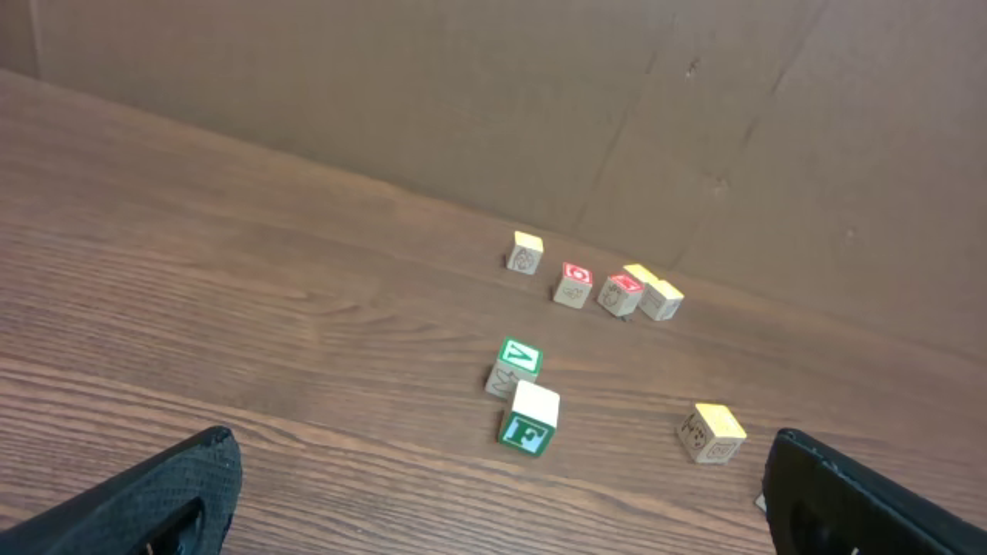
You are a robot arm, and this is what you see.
The distance separating the yellow block at [725, 426] from the fingertips is 31.8 centimeters.
